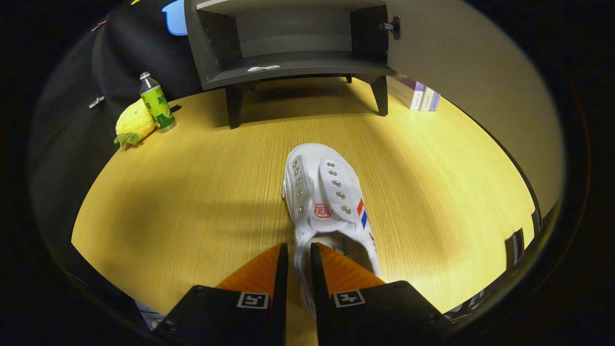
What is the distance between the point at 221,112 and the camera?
409mm

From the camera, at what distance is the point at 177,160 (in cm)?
29.8

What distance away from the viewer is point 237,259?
0.183 meters

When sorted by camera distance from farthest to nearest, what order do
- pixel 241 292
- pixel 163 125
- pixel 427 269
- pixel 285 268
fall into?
pixel 163 125 > pixel 427 269 > pixel 285 268 > pixel 241 292

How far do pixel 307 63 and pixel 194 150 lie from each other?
0.288 m

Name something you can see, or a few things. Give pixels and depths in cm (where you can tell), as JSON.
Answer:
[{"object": "yellow pineapple plush toy", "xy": [133, 123]}, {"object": "green drink bottle", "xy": [156, 102], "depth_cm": 31.2}, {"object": "wooden table", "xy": [203, 195], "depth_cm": 24.3}, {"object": "dark grey shoe cabinet", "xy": [288, 32], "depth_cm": 35.9}, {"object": "white canvas shoe", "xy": [327, 200]}]

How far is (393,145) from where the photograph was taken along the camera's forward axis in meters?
0.297

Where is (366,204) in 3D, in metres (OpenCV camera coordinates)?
(0.077, 0.047, 0.226)

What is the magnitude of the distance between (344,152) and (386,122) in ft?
0.471

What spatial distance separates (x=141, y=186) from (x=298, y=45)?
55.7 centimetres

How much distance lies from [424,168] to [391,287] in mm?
255

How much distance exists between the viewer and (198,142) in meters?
0.332

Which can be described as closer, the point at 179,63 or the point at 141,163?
the point at 141,163

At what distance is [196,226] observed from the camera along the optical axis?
209mm

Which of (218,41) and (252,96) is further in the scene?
(252,96)

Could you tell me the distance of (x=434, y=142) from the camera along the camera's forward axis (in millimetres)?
301

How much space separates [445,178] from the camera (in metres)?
0.244

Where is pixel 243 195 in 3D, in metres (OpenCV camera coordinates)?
(-0.088, 0.037, 0.242)
